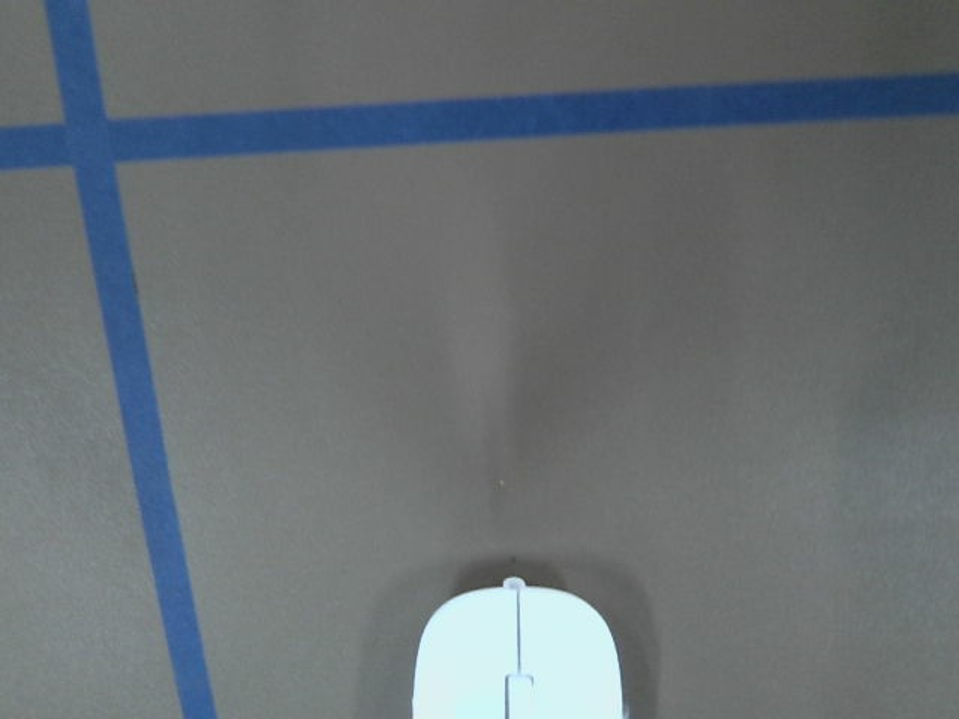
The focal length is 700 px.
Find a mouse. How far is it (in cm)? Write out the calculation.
Position in the image: (514, 650)
Endpoints: (418, 647), (615, 647)
Size in the image = 615 − 418 = 197 px
Physical size ≈ 4.9 cm
Depth = focal length × physical size ÷ size in the image = 700 × 4.9 ÷ 197 = 17.4 cm
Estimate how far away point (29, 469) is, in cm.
19.3
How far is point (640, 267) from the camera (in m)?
0.180
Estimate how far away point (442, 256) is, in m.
0.178
